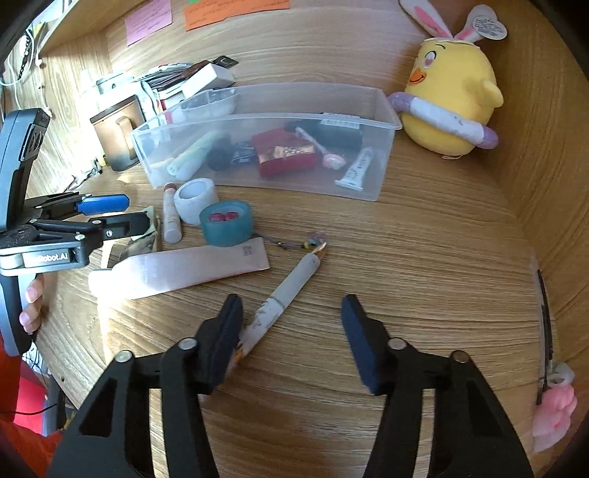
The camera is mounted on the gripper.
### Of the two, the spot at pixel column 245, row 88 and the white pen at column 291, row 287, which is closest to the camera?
The white pen at column 291, row 287.

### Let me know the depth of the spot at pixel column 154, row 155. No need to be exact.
About 20 centimeters.

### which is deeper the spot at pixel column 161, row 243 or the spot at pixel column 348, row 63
The spot at pixel column 348, row 63.

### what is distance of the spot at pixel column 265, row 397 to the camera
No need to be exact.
About 10 centimeters.

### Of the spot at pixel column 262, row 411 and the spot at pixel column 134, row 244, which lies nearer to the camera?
The spot at pixel column 262, row 411.

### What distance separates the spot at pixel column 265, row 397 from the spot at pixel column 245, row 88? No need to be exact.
About 34 centimeters.

